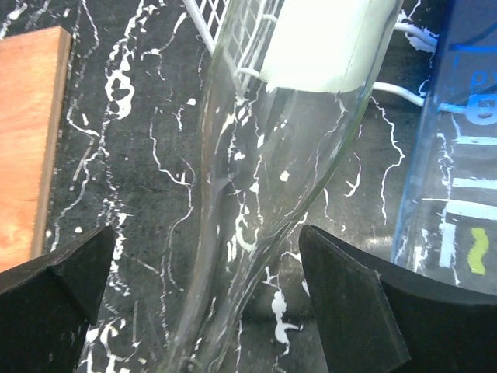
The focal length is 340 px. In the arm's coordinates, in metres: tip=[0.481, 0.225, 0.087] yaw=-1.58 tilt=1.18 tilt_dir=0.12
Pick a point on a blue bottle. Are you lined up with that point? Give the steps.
Blue bottle: at (478, 155)
Going straight down, the gripper lands at: (238, 249)
Error right in the image ≈ 0.138 m
Error up in the image ≈ 0.044 m
Image right, in the arm's axes = (cos(yaw), sin(yaw)) = (cos(-1.58), sin(-1.58)) = (-0.009, -1.000)
Image up, in the arm's axes = (-sin(yaw), cos(yaw)) = (1.000, -0.009)
Move = error right × image right + error up × image up = 0.138 × (-0.009, -1.000) + 0.044 × (1.000, -0.009) = (0.043, -0.138) m
Target = tip + move = (0.481, 0.225) + (0.043, -0.138) = (0.524, 0.087) m
Distance to move = √(0.043² + (-0.138)²) = 0.145 m
Lined up (within 0.02 m)? 0.145 ≥ 0.02, so no
